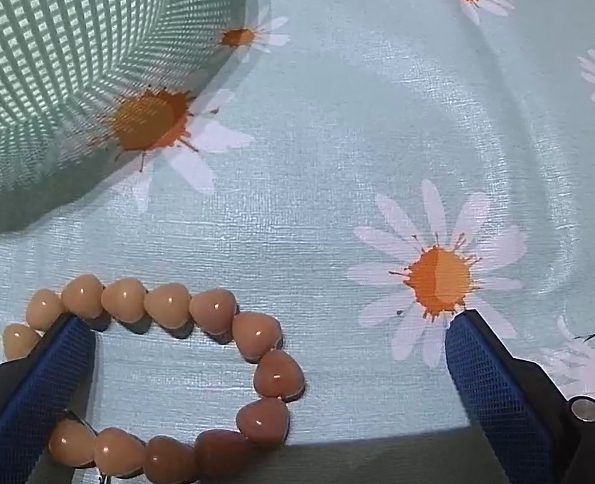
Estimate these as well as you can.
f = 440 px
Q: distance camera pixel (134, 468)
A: Approximately 8.2 centimetres.
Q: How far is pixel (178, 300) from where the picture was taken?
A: It's roughly 10.1 centimetres from the lens.
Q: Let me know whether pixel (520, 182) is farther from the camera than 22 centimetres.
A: no
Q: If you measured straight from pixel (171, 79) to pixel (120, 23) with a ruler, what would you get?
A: Looks like 2.9 centimetres.
